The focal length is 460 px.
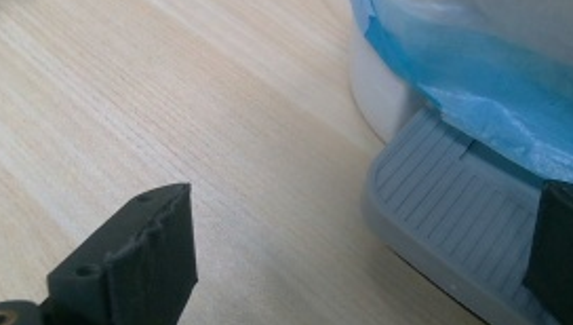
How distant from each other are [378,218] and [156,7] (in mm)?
135

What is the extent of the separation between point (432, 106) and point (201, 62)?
0.091m

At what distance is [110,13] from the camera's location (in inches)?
7.43

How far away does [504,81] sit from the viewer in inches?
4.01

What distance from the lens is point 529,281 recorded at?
0.088 meters

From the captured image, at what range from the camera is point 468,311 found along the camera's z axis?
0.120 metres

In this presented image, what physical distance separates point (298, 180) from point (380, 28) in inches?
2.07

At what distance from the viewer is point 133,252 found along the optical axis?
6.9 centimetres

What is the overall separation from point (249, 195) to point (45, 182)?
0.060m

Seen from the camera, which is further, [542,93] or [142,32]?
[142,32]

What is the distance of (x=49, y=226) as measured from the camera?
0.131 meters

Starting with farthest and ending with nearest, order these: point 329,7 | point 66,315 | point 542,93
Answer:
point 329,7 > point 542,93 > point 66,315

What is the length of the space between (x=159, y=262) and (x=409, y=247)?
2.41 inches

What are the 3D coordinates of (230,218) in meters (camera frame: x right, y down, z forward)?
(-0.016, 0.016, 0.135)

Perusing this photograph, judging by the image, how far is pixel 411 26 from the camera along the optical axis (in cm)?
10.7

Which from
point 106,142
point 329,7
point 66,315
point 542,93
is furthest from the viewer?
point 329,7

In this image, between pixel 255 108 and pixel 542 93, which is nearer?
pixel 542 93

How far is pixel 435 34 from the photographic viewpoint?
10.4 cm

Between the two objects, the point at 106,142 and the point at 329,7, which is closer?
the point at 106,142

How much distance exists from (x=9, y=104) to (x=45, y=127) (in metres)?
0.017

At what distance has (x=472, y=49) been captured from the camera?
3.99 inches

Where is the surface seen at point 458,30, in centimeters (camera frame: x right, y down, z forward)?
(3.8, -2.9, 10.0)

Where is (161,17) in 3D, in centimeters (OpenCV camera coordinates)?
(-5.0, -5.8, 18.9)
